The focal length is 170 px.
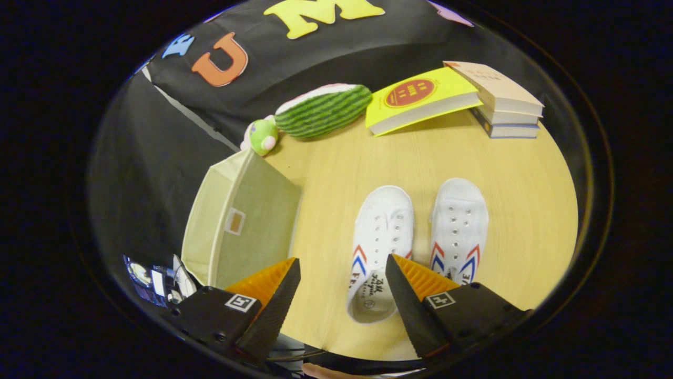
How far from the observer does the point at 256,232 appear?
0.24 meters

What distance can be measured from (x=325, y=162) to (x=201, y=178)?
837 millimetres

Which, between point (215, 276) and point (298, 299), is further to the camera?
point (298, 299)

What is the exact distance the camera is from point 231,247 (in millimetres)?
189

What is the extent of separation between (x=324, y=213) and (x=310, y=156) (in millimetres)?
200

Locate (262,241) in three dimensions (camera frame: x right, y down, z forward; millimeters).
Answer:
(-132, 97, 252)

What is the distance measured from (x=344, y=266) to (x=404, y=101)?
0.41 metres

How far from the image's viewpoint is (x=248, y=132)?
1.551ft

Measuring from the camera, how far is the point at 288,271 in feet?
0.37

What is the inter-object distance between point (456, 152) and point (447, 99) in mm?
127

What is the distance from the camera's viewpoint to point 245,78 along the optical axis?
0.46 m

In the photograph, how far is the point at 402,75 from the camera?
0.44m

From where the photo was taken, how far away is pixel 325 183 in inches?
14.59

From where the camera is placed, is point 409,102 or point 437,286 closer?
point 437,286

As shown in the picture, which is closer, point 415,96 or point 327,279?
point 327,279

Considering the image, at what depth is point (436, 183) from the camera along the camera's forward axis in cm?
26.8

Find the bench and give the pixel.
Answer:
(526, 210)

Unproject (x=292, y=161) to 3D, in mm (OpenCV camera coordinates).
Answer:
(-139, -96, 462)

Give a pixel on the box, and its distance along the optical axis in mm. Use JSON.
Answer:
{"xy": [242, 220], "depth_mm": 217}
